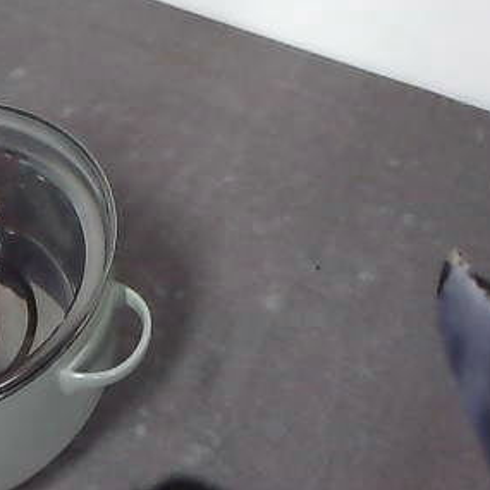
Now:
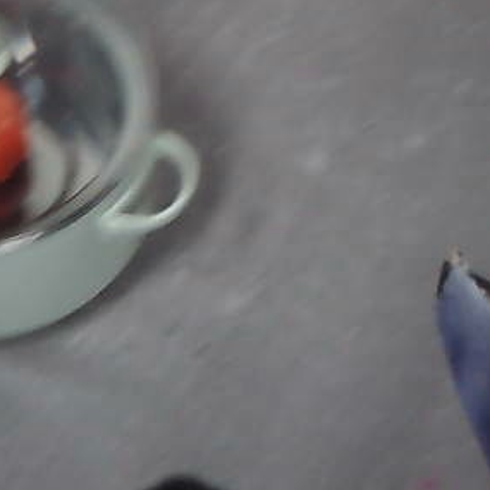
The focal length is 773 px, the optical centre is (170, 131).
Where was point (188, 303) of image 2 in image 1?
[150, 455]
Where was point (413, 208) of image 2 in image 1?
[368, 344]
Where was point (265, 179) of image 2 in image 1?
[224, 321]
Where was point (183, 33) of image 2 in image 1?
[141, 179]
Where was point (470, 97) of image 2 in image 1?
[416, 230]
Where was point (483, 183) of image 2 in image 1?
[435, 315]
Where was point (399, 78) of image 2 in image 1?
[348, 214]
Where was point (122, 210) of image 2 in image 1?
[78, 367]
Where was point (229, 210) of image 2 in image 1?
[189, 355]
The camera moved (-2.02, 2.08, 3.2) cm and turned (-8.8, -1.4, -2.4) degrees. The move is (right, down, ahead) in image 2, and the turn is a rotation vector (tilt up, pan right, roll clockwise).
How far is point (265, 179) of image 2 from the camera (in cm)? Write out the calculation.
Same point in image 1: (224, 321)
Lens distortion: small
Without the rotation = (224, 321) rotated by (8.8, 1.4, 2.4) degrees = (236, 201)
Shift in x = 236 − 265 = -29 px
Pixels from centre = 236 − 170 = 66 px
Depth = (focal length × move right − pixels from centre × move ahead) / shift = (773 × (-2.02) − 66 × 3.2) / (-29) = (-1561.46 − 211.2) / (-29) = -1772.66 / (-29) = 61.1 cm
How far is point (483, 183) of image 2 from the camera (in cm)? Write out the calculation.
Same point in image 1: (435, 315)
Lens distortion: small
Without the rotation = (435, 315) rotated by (8.8, 1.4, 2.4) degrees = (444, 205)
Shift in x = 444 − 483 = -39 px
Pixels from centre = 444 − 170 = 274 px
Depth = (focal length × move right − pixels from centre × move ahead) / shift = (773 × (-2.02) − 274 × 3.2) / (-39) = (-1561.46 − 876.8) / (-39) = -2438.26 / (-39) = 62.5 cm
